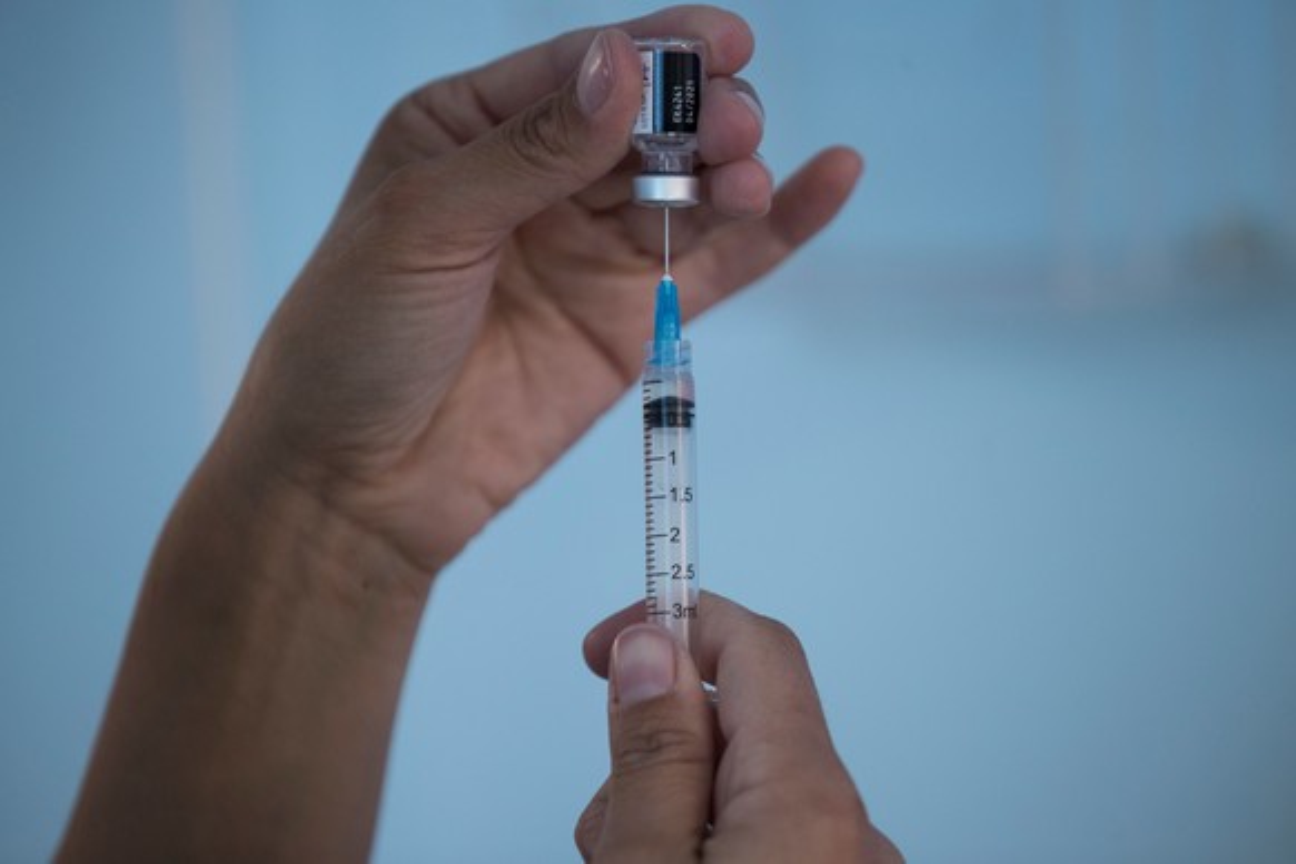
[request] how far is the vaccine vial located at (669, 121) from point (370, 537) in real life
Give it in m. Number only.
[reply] 0.133
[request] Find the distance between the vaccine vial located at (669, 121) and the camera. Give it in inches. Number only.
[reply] 18.3
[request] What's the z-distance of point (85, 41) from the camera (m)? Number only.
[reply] 0.655
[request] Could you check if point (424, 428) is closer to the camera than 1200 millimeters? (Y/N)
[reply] Y
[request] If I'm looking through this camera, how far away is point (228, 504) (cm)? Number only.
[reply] 51.0
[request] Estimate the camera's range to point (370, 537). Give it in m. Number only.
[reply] 0.522
